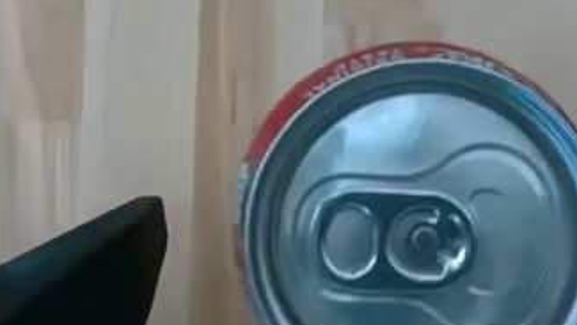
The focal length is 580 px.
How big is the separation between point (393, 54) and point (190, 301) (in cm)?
15.5

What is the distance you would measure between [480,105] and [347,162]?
22 millimetres

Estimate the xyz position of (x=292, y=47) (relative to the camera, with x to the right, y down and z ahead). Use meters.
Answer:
(0.002, -0.042, 0.209)

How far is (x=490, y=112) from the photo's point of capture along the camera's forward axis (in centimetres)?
8.4

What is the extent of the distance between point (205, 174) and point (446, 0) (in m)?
0.108

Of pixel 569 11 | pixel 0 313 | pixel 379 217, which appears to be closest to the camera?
pixel 0 313

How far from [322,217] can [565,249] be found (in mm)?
37

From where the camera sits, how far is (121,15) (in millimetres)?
217

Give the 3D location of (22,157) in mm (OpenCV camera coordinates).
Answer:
(-100, -2, 223)

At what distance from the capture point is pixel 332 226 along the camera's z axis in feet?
0.291

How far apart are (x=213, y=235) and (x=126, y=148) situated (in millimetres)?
46

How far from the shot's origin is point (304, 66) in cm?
20.8

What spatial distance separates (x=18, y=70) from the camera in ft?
0.729

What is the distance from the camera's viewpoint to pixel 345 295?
89 millimetres

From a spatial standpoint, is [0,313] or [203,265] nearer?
[0,313]

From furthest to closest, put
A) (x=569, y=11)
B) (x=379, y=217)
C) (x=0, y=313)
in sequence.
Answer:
1. (x=569, y=11)
2. (x=379, y=217)
3. (x=0, y=313)

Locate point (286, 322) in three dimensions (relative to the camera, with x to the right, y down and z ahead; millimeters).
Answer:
(0, 24, 90)

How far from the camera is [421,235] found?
0.282ft

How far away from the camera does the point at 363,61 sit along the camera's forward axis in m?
0.086

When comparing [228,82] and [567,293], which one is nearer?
[567,293]

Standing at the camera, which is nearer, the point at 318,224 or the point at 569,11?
the point at 318,224

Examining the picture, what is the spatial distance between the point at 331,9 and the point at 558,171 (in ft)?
0.453

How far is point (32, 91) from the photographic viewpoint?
22.2 centimetres
